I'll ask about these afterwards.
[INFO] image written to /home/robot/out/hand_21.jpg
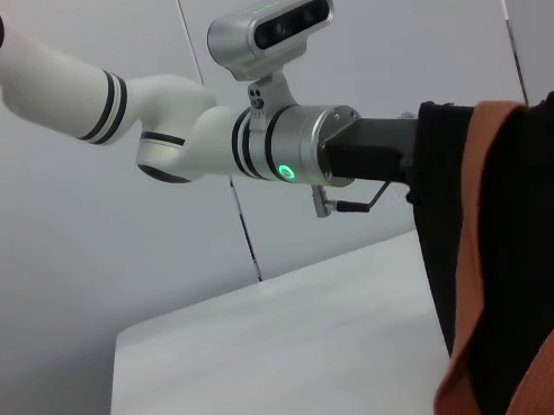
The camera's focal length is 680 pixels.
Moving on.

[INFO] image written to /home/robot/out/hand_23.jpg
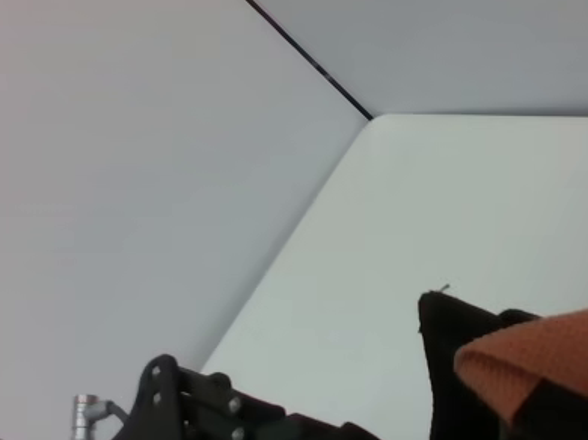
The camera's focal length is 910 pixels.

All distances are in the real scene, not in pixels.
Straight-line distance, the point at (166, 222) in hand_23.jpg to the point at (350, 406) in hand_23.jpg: 9.9 in.
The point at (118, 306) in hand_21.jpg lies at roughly 33.1 in from the camera.
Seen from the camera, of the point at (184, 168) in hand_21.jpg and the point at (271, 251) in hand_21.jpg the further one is the point at (271, 251) in hand_21.jpg.
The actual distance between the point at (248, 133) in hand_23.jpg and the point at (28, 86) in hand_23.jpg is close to 7.2 in.
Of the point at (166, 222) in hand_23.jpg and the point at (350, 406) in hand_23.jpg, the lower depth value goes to the point at (350, 406) in hand_23.jpg.
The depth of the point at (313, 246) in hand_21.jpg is 35.0 in.
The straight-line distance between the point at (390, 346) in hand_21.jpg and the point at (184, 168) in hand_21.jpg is 8.9 in.
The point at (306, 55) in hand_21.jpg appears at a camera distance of 33.6 in.
